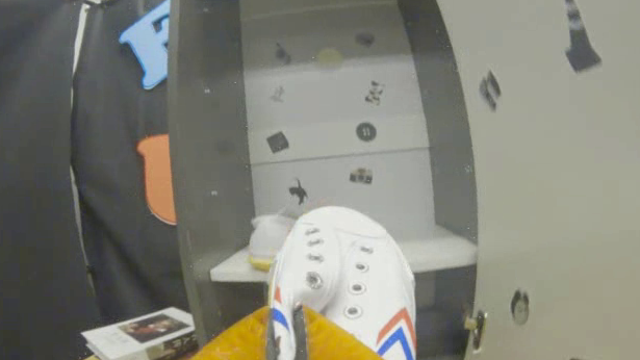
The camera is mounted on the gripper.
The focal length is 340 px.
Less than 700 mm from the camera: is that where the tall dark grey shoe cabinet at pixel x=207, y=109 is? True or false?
true
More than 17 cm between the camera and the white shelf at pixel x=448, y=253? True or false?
true
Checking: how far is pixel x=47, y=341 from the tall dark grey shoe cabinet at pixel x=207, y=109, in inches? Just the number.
39.5
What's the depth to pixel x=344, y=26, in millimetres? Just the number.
667
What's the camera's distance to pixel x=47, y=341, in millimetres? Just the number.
694
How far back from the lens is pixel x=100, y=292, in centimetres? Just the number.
93.7
